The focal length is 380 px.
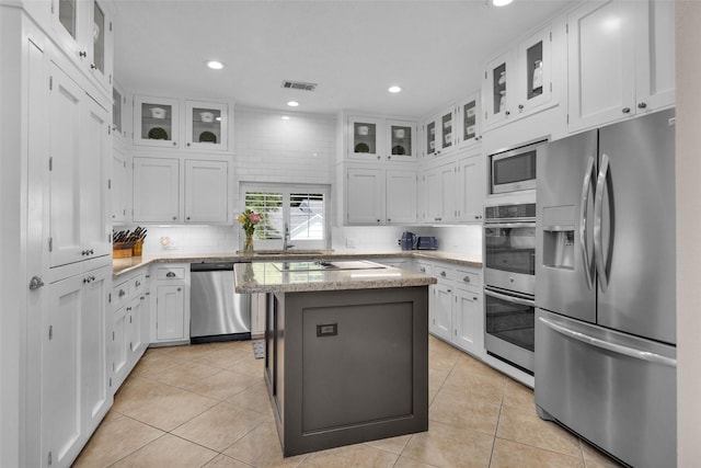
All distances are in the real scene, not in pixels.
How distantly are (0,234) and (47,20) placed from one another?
936mm

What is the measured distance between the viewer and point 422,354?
2.28 metres

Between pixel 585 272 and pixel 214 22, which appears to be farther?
pixel 214 22

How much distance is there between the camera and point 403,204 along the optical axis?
516cm

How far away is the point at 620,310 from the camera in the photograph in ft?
6.26

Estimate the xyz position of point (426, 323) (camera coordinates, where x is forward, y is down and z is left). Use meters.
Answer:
(2.28, 0.55, -0.46)

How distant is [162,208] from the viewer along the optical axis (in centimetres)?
428

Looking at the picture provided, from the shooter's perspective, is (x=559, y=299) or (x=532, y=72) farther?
(x=532, y=72)

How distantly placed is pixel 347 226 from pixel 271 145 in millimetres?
1475

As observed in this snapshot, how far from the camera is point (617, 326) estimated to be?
1925 millimetres

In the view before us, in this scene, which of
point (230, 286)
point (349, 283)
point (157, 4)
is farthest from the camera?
point (230, 286)

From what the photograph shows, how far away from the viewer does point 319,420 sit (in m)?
2.11

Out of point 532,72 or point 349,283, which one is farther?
point 532,72

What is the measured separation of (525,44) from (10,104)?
3238 millimetres

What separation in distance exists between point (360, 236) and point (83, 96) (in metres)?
3.79

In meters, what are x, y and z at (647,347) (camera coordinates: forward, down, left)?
(1.78, 0.54, -1.41)

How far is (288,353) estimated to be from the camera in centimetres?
204

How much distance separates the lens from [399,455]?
6.79 feet

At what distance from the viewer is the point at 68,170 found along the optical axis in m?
1.85

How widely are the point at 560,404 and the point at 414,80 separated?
10.3 ft

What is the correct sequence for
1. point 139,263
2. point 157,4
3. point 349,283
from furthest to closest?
point 139,263, point 157,4, point 349,283

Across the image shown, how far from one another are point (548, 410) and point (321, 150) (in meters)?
3.95

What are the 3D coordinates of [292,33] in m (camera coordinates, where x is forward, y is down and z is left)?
(2.98, -1.59, 0.46)
